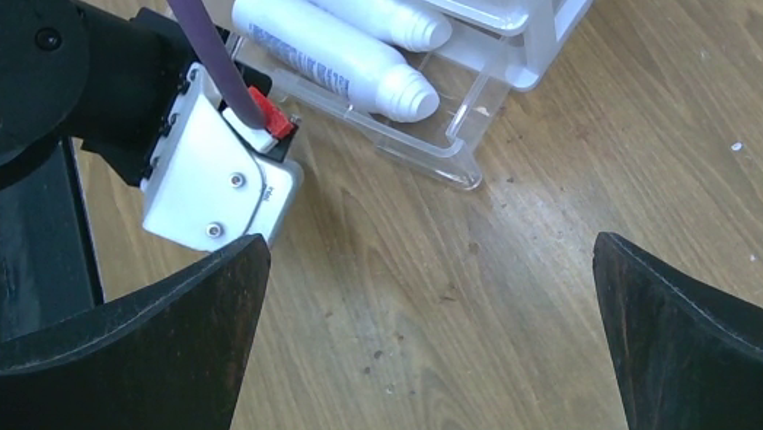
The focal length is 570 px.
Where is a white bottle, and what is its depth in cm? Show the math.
Position in the image: (332, 53)
Edge pixels: (320, 84), (351, 26)
Apparent span = √((351 − 320)² + (84 − 26)²) = 66 px
Real span ≈ 4.1 cm
Distance = focal length × real span / apparent span = 570 × 4.1 / 66 = 35.4 cm
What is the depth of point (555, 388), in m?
0.307
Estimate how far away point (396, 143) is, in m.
0.358
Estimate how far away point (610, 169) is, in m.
0.341
